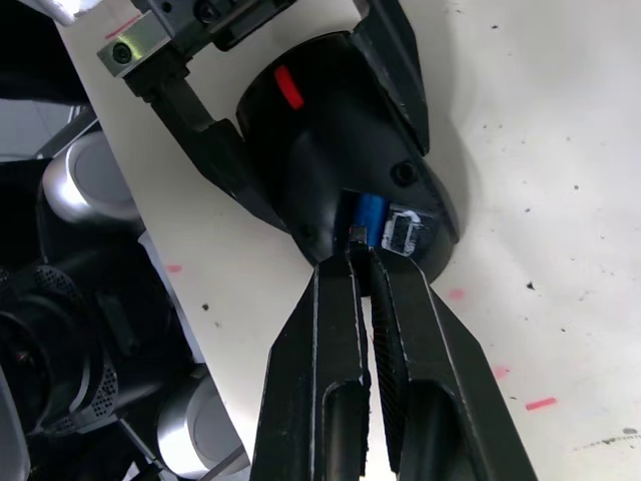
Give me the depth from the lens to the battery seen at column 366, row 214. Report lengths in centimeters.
About 13.4 cm.

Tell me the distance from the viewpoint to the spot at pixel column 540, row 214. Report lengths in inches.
About 5.6 in.

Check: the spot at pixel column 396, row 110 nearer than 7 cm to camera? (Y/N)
N.

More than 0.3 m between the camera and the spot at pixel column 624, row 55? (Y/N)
N.

